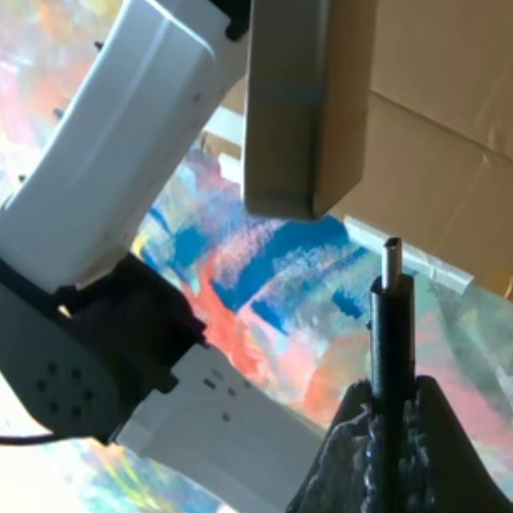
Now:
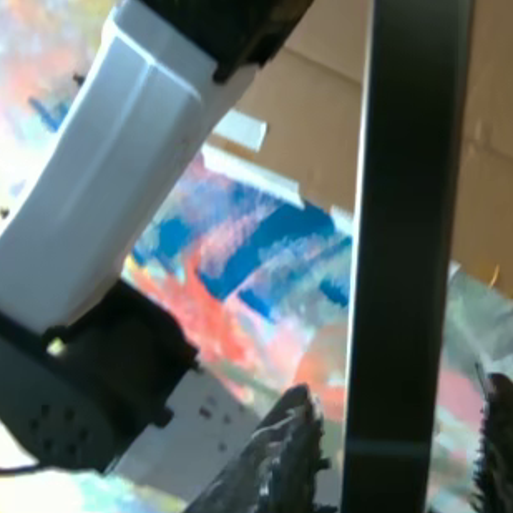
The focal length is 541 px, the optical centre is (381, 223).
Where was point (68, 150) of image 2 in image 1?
[88, 106]
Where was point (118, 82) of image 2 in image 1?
[138, 36]
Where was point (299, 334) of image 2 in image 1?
[312, 347]
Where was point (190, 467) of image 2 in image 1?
[192, 437]
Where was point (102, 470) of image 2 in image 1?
[105, 439]
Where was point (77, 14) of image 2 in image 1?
[101, 26]
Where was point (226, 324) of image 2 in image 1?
[239, 335]
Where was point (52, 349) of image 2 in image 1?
[61, 310]
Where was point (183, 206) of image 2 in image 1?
[199, 216]
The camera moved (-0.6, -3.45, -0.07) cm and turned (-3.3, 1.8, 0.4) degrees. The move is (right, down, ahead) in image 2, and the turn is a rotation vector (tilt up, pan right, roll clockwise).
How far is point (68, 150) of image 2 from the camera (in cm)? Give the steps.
Same point in image 1: (88, 106)
Lens distortion: small
With the camera's turn undone = (88, 106) rotated by (3.3, -1.8, -0.4) degrees = (60, 73)
Shift in y = 73 - 150 = -77 px
Pixels from centre = 73 - 223 = -150 px
Depth = (focal length * move down - pixels from centre * move ahead) / shift = (541 * (-3.45) - (-150) * (-0.07)) / (-77) = (-1866.45 - 10.5) / (-77) = -1876.95 / (-77) = 24.4 cm
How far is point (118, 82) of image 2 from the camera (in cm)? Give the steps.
Same point in image 1: (138, 36)
Lens distortion: small
With the camera's turn undone = (138, 36) rotated by (3.3, -1.8, -0.4) degrees = (110, -1)
Shift in y = -1 - 82 = -83 px
Pixels from centre = -1 - 223 = -224 px
Depth = (focal length * move down - pixels from centre * move ahead) / shift = (541 * (-3.45) - (-224) * (-0.07)) / (-83) = (-1866.45 - 15.68) / (-83) = -1882.13 / (-83) = 22.7 cm
